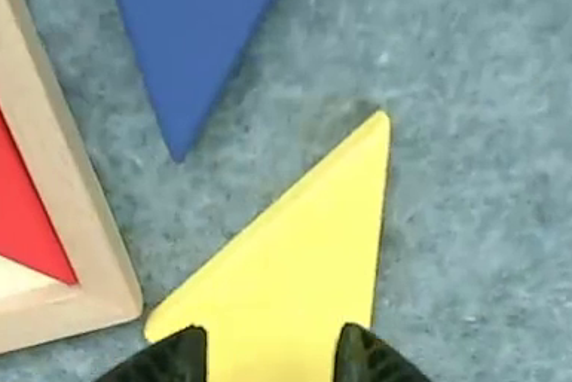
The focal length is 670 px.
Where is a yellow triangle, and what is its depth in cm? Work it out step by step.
Pixel: (274, 298)
Edges: (184, 282), (371, 304)
Span in the image = √((371 - 184)² + (304 - 282)²) = 188 px
True span ≈ 4.1 cm
Distance = focal length · true span / span in the image = 670 · 4.1 / 188 = 14.6 cm
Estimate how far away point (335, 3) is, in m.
0.124
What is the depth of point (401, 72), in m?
0.129
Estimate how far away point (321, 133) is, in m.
0.134
